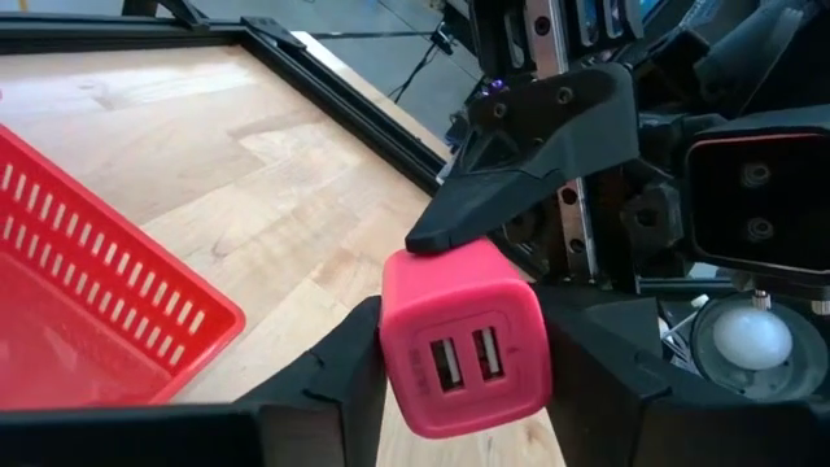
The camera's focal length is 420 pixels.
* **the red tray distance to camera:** 7.9 inches
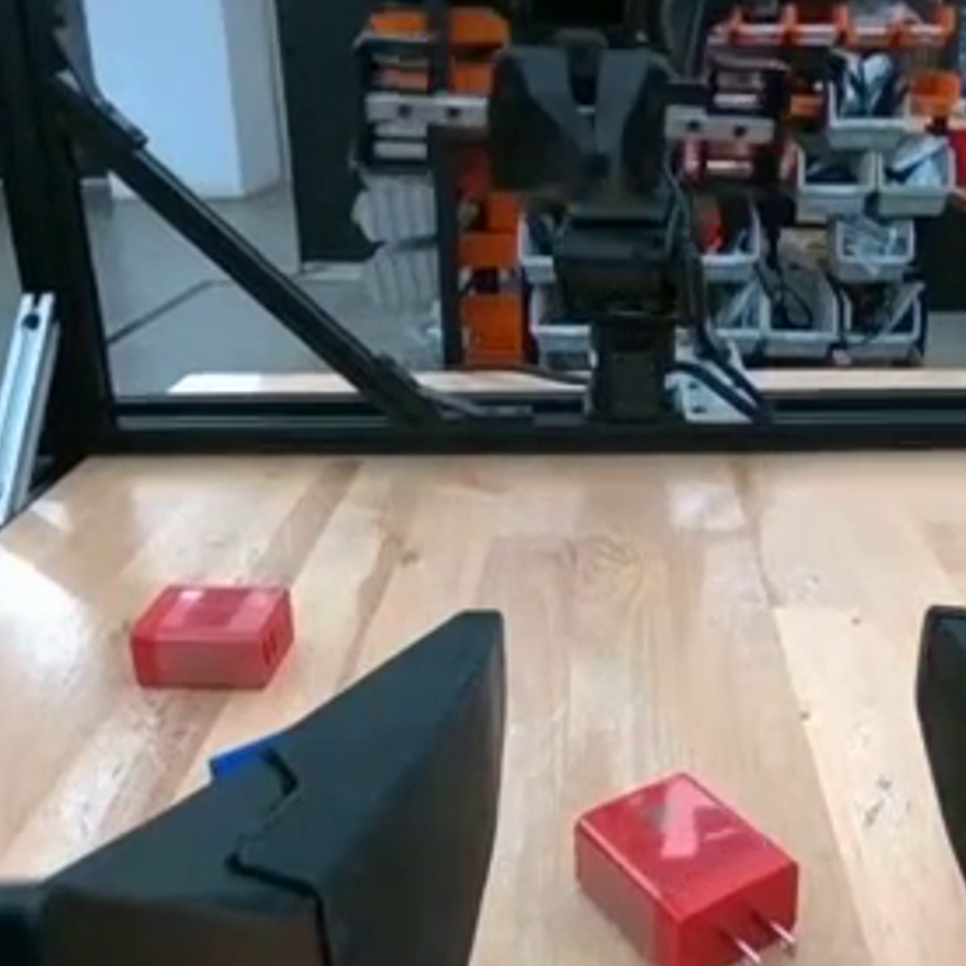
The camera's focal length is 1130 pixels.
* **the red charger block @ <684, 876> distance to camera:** 13.1 inches
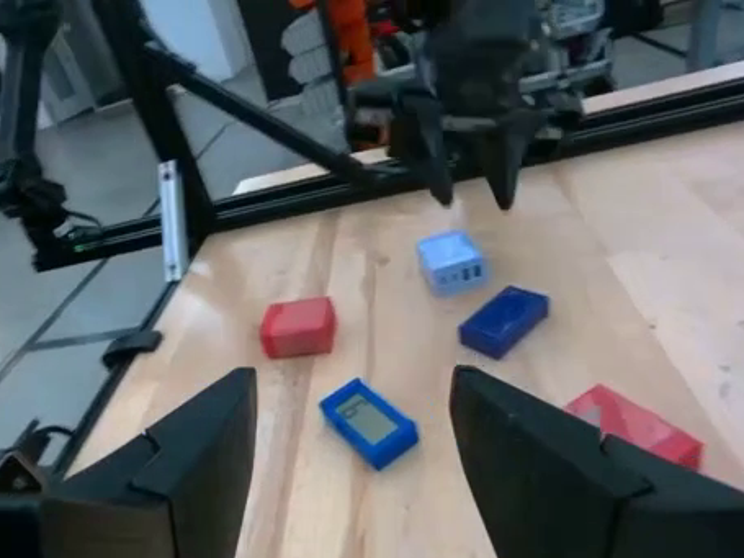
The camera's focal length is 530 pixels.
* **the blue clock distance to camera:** 13.0 inches
